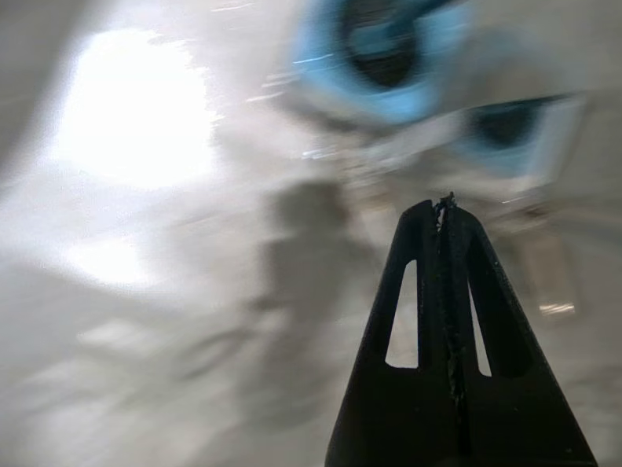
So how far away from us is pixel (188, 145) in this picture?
In this image, the depth of pixel (188, 145) is roughly 49.9 cm.
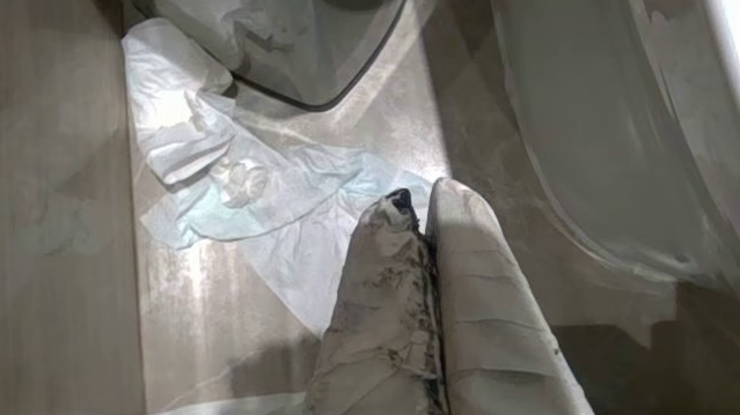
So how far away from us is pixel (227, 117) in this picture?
In this image, the depth of pixel (227, 117) is roughly 64.7 cm.
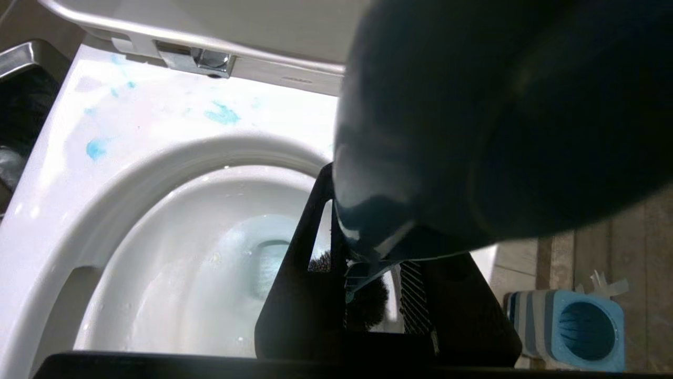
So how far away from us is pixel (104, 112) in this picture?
In this image, the depth of pixel (104, 112) is roughly 29.2 cm.
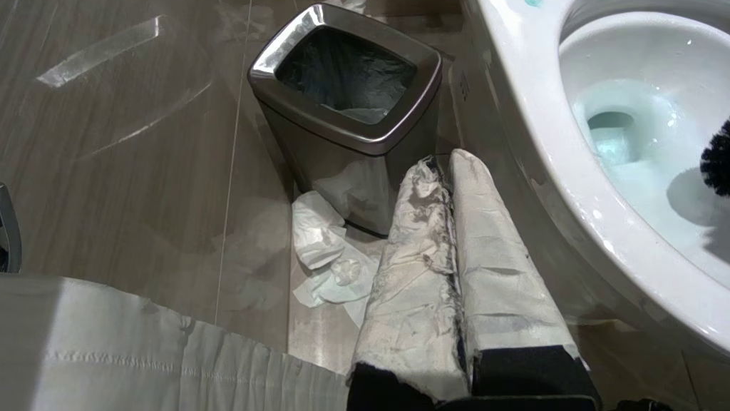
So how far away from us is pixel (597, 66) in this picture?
In this image, the depth of pixel (597, 66) is roughly 57.1 cm.
